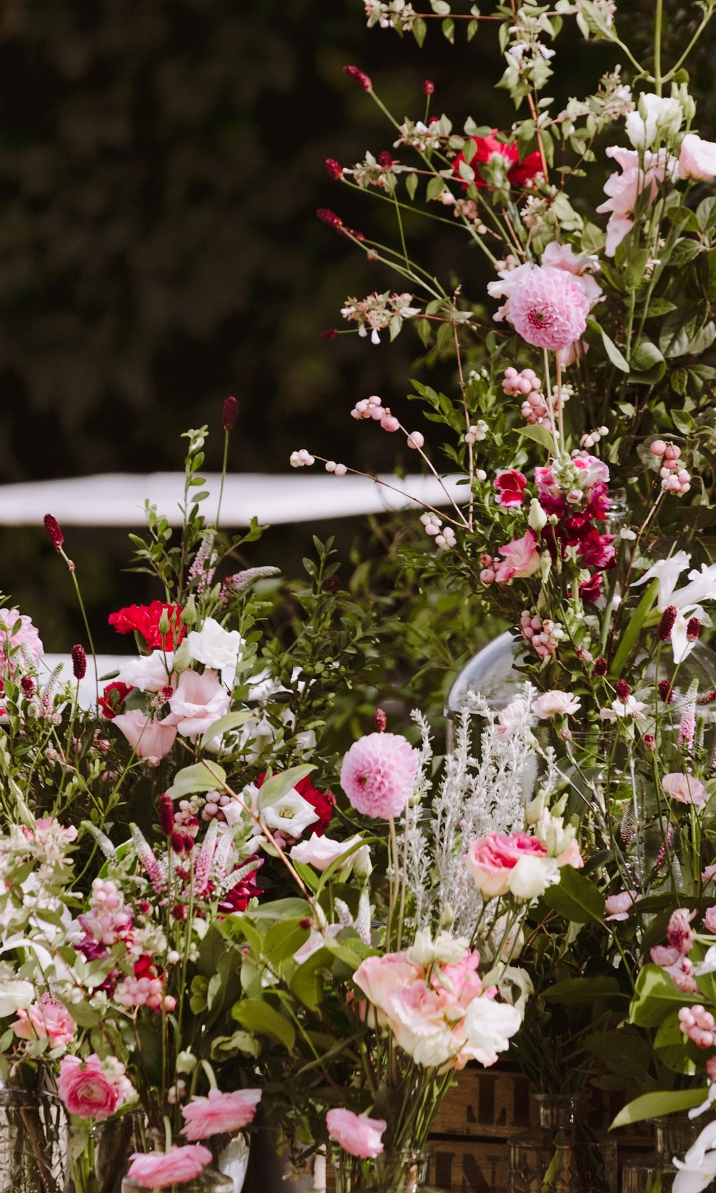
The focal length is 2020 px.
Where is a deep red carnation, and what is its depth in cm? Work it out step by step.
Position in the image: (507, 154)
Edges: (457, 155), (541, 166)
Size in pixels = sqrt((541 - 457)^2 + (166 - 155)^2) = 85 px
True size: about 7.1 cm
Depth = focal length * true size / size in pixels = 2020 * 7.1 / 85 = 168.7 cm
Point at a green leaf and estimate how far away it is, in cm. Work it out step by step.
Position in the image: (659, 1105)
Edges: (614, 1121), (708, 1091)
Size in pixels = sqrt((708 - 614)^2 + (1121 - 1091)^2) = 99 px
True size: about 6.2 cm
Depth = focal length * true size / size in pixels = 2020 * 6.2 / 99 = 126.5 cm
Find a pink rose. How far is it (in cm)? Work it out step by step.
Position in the image: (510, 865)
Edges: (465, 858), (557, 872)
Size in pixels = sqrt((557 - 465)^2 + (872 - 858)^2) = 93 px
True size: about 5.7 cm
Depth = focal length * true size / size in pixels = 2020 * 5.7 / 93 = 123.8 cm
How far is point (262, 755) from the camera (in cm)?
151.1
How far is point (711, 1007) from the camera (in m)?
1.26
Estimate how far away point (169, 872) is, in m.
1.29
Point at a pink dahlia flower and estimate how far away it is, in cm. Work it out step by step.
Position in the image: (380, 775)
Edges: (372, 815), (386, 734)
Size in pixels = sqrt((386 - 372)^2 + (815 - 734)^2) = 82 px
True size: about 5.4 cm
Depth = focal length * true size / size in pixels = 2020 * 5.4 / 82 = 133.0 cm
